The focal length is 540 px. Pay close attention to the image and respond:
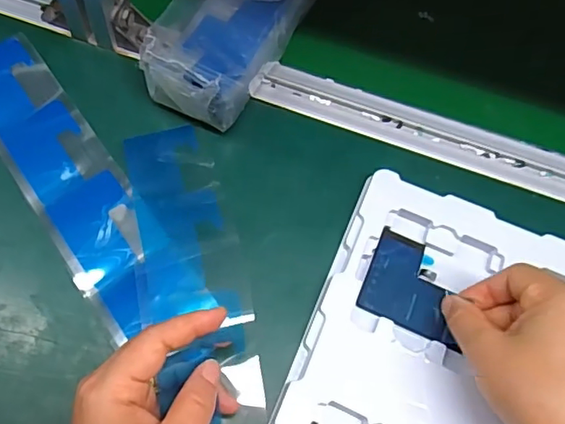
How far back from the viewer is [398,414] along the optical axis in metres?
0.336

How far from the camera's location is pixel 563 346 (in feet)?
0.945

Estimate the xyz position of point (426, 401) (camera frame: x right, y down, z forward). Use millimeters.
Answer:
(86, 114, 342)

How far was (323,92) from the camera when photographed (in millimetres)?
449

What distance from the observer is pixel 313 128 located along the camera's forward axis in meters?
0.432

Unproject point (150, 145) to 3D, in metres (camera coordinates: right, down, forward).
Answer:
(-0.098, -0.049, 0.392)

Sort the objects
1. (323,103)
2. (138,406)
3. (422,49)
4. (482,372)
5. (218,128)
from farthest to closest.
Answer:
1. (422,49)
2. (323,103)
3. (218,128)
4. (482,372)
5. (138,406)

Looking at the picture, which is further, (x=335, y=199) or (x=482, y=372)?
(x=335, y=199)

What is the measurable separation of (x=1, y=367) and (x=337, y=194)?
9.95 inches

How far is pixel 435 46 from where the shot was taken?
0.558 meters

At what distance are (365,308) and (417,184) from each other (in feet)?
0.331

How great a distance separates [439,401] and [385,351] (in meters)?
0.041

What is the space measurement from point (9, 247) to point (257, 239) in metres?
0.172

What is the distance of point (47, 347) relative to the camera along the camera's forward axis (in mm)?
337

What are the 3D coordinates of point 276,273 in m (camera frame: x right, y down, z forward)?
(-0.005, 0.041, 0.375)

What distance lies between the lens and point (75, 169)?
0.386m

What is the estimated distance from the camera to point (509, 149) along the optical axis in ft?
1.467

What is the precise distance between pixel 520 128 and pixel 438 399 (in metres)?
0.329

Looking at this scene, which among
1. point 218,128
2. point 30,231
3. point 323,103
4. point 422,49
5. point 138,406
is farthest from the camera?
point 422,49

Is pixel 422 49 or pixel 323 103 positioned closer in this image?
pixel 323 103

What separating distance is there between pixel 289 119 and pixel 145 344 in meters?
0.220

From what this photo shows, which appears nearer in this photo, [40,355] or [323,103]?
[40,355]

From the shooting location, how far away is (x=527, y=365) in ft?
0.950
